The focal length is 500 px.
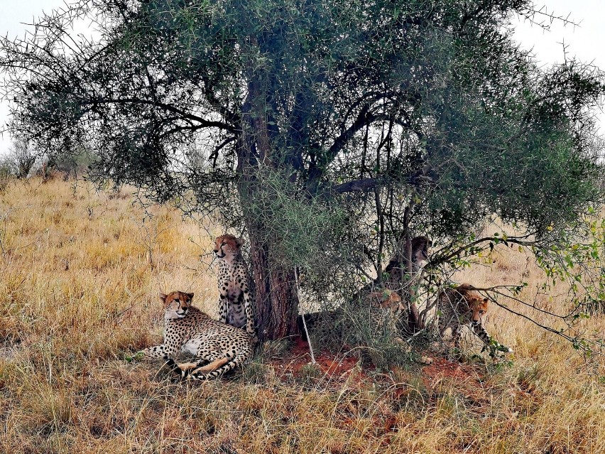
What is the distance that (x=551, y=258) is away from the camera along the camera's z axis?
177 inches

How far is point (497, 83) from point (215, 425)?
3688 millimetres

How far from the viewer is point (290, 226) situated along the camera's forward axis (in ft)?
12.6

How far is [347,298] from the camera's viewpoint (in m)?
4.44

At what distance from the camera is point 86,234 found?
952 cm

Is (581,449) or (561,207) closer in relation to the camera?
(581,449)

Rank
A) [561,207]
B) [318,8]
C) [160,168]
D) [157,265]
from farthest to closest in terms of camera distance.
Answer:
[157,265] > [160,168] > [561,207] > [318,8]

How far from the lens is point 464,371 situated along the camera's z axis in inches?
183

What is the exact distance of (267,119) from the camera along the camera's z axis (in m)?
4.24

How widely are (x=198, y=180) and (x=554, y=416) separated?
375cm

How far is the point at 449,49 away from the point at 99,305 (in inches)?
180

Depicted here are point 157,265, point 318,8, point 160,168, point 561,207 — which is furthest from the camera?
point 157,265

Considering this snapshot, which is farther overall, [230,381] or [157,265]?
[157,265]

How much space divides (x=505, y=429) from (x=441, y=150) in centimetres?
220

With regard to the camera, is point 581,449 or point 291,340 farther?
point 291,340

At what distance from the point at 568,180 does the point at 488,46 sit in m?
1.37

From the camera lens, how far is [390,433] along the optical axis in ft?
11.9

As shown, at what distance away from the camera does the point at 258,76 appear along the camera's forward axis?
402 centimetres

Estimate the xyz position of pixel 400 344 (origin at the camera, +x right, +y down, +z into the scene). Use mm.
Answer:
(901, 1080, 4594)

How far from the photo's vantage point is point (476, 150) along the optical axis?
4.16 meters

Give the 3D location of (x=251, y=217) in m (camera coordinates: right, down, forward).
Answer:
(-0.43, -0.08, 4.28)

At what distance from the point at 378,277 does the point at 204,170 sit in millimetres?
2124

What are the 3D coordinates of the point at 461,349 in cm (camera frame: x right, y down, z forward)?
(155, 120, 491)
